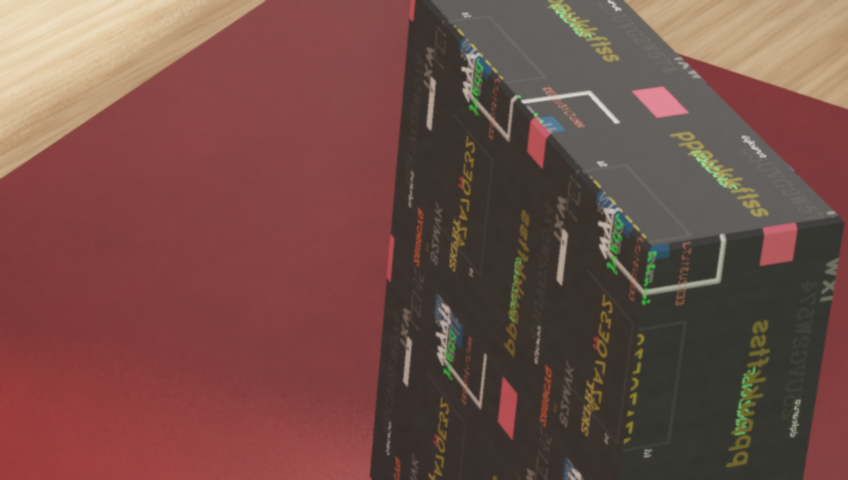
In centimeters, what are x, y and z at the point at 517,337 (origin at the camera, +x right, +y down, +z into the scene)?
(1.6, 1.6, 59.9)

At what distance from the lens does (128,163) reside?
891 millimetres

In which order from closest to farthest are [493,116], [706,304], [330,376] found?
[706,304]
[493,116]
[330,376]

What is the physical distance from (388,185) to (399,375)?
244mm

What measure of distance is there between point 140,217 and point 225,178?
2.9cm

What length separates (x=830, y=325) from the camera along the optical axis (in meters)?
0.851

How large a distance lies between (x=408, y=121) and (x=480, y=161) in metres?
0.030

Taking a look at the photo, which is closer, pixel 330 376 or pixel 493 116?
pixel 493 116

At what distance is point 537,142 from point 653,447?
0.053 m

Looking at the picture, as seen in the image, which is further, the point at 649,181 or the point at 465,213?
the point at 465,213

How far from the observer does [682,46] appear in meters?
0.974

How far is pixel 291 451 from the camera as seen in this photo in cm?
78.7

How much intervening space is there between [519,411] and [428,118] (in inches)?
2.19

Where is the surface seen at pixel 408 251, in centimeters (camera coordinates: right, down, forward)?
(-0.3, 0.2, 63.8)

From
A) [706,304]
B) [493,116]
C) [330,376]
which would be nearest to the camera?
[706,304]

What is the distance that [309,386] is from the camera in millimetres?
810

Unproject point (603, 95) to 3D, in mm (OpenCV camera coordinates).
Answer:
(30, -24, 589)

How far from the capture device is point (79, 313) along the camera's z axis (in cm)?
82.9

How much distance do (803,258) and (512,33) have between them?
0.074 meters

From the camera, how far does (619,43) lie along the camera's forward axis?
606 mm

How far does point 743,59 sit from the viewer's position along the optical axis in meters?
0.970

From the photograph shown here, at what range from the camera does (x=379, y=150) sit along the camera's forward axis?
0.907m

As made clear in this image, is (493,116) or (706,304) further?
(493,116)
